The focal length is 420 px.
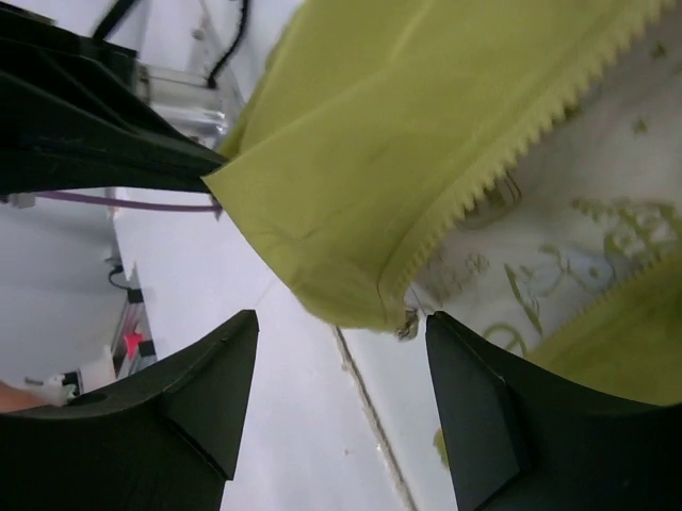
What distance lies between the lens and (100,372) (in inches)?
37.34

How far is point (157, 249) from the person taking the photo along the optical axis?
694mm

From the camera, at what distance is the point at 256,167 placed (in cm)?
15.0

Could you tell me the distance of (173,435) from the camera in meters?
0.08

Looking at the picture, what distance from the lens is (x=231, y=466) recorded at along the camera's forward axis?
4.62 inches

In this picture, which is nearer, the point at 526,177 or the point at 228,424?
the point at 228,424

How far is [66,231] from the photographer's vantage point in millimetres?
1084

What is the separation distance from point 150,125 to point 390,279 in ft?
0.39

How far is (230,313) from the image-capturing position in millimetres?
478

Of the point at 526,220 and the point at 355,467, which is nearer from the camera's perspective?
the point at 526,220

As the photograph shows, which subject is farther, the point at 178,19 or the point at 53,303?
the point at 53,303

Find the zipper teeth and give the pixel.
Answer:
[513, 160]

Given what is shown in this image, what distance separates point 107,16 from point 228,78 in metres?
0.12

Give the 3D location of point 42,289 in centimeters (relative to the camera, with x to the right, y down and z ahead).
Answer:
(-87.2, 8.1, 117.9)

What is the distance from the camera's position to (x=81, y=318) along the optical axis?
1329 millimetres

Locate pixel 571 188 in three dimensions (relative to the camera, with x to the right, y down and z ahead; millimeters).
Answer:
(99, -32, 184)

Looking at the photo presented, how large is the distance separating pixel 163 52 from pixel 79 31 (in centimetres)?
20.3

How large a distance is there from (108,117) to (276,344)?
0.28 meters
